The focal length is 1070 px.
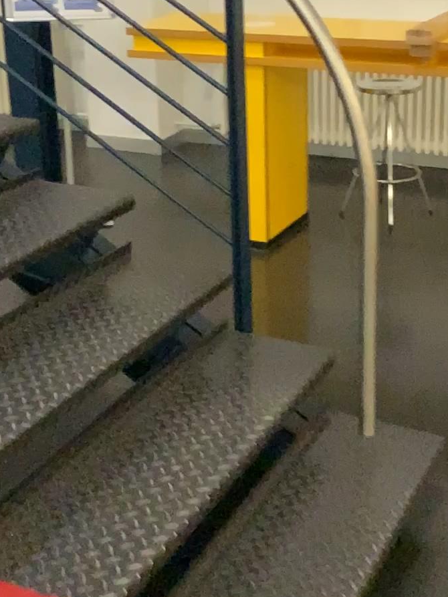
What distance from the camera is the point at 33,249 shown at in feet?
8.38

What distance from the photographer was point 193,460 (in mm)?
2255

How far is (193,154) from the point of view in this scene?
281 cm

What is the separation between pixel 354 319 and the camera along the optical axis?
362 cm

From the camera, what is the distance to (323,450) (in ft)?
8.75

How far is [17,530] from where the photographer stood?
6.72 ft

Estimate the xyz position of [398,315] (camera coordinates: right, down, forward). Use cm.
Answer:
(60, 6, 371)

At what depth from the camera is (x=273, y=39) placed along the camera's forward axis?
13.6 ft

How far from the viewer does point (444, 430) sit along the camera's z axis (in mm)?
2985

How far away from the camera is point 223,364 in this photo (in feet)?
8.77
